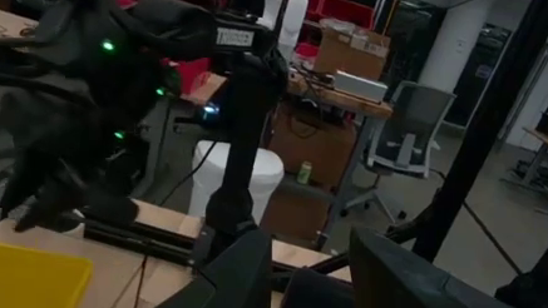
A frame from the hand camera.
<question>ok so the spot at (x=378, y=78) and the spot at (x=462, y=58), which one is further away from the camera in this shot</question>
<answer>the spot at (x=462, y=58)</answer>
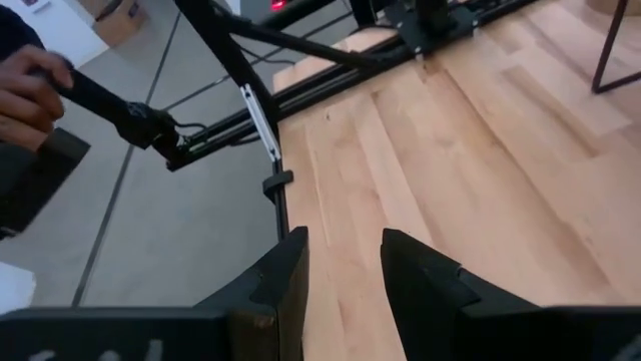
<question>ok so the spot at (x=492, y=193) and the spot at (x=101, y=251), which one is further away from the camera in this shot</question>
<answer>the spot at (x=101, y=251)</answer>
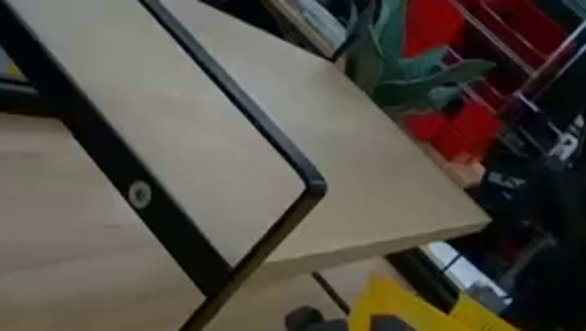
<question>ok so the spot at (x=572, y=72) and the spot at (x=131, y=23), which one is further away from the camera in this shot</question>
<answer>the spot at (x=572, y=72)</answer>
